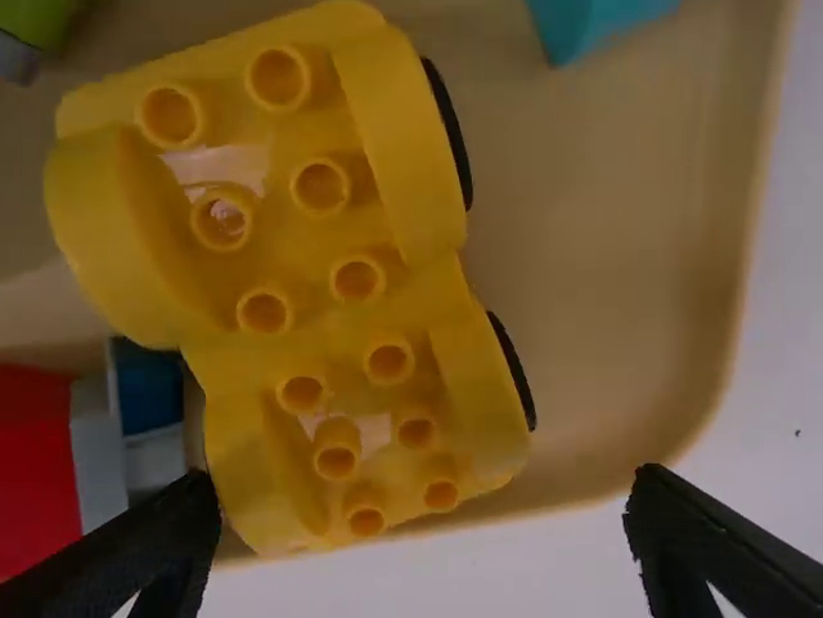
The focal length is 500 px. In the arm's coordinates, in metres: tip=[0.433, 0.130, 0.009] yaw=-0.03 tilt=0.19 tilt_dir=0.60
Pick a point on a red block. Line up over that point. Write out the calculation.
Red block: at (35, 465)
Spot straight below the gripper: (424, 494)
Gap right in the picture ≈ -0.072 m
Gap up in the picture ≈ 0.006 m
Picture right, in the arm's axes = (cos(yaw), sin(yaw)) = (cos(-0.03), sin(-0.03)) = (1.000, -0.030)
Picture up, in the arm's axes = (-sin(yaw), cos(yaw)) = (0.030, 1.000)
Move = gap right × picture right + gap up × picture up = -0.072 × (1.000, -0.030) + 0.006 × (0.030, 1.000) = (-0.072, 0.008) m
New position = tip + move = (0.433, 0.130) + (-0.072, 0.008) = (0.361, 0.138) m
Distance to move = √((-0.072)² + 0.008²) = 0.072 m
Already lined up (within 0.02 m)? 0.072 ≥ 0.02, so no
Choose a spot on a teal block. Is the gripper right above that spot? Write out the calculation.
Teal block: at (592, 22)
Spot straight below the gripper: (424, 494)
Gap right in the picture ≈ 0.030 m
Gap up in the picture ≈ 0.081 m
Picture right, in the arm's axes = (cos(yaw), sin(yaw)) = (cos(-0.03), sin(-0.03)) = (1.000, -0.030)
Picture up, in the arm's axes = (-sin(yaw), cos(yaw)) = (0.030, 1.000)
Move = gap right × picture right + gap up × picture up = 0.030 × (1.000, -0.030) + 0.081 × (0.030, 1.000) = (0.032, 0.080) m
New position = tip + move = (0.433, 0.130) + (0.032, 0.080) = (0.465, 0.210) m
Distance to move = √(0.032² + 0.080²) = 0.086 m
Lined up (within 0.02 m)? 0.086 ≥ 0.02, so no
